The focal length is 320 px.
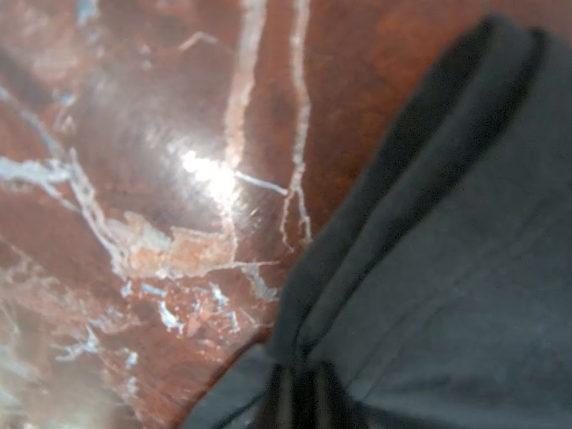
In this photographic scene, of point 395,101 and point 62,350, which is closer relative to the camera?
point 395,101

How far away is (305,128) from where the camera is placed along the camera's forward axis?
67 millimetres

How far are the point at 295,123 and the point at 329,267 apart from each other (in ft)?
0.116

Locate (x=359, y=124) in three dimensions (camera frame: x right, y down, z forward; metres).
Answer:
(0.016, -0.018, 0.066)

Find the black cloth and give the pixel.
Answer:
(544, 263)

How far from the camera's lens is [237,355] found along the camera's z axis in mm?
103

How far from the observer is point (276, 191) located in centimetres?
7.5

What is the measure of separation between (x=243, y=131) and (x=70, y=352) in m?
0.094

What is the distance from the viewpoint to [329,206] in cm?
7.5

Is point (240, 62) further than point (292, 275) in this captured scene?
No

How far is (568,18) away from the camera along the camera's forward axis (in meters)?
0.052

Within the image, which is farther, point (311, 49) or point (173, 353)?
point (173, 353)

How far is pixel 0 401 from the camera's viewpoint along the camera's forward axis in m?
0.128

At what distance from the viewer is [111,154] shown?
7.6cm

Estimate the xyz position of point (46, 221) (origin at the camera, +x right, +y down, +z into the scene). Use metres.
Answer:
(-0.062, 0.001, 0.087)

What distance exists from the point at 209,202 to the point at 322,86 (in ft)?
0.122

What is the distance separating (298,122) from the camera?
6.7cm
